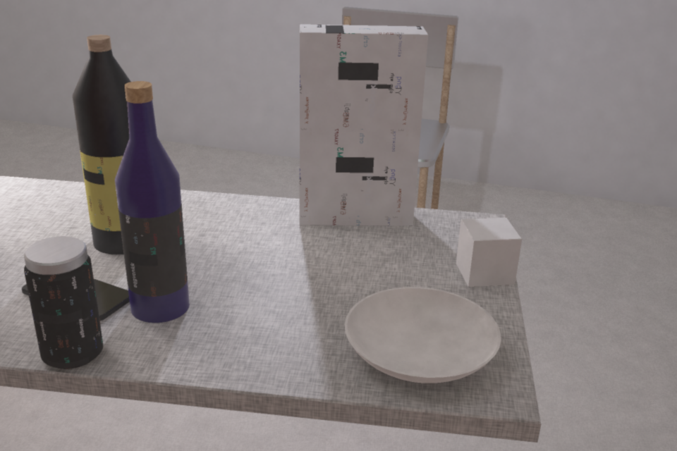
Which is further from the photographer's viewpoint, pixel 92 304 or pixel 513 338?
pixel 513 338

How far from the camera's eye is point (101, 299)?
0.985m

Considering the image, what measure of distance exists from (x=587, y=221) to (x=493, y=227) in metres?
2.222

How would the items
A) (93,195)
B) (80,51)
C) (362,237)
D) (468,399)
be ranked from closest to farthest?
(468,399) → (93,195) → (362,237) → (80,51)

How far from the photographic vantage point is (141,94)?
0.842 metres

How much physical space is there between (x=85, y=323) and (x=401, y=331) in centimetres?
38.0

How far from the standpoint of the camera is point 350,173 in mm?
1168

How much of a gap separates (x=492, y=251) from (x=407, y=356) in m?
0.220

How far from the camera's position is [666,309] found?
99.98 inches

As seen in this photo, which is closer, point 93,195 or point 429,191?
point 93,195

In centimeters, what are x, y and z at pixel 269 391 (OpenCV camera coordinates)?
(-7.7, 18.7, 84.2)

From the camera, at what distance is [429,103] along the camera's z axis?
11.015ft

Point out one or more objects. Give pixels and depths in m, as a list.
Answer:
- bottle (151,216): 0.887 m

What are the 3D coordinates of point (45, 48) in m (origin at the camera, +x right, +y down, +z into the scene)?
(-1.481, -0.893, 3.779)

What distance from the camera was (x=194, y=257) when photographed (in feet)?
3.630

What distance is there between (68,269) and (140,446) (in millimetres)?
1227

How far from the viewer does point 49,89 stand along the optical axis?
3.878m

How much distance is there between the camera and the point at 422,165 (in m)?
2.464
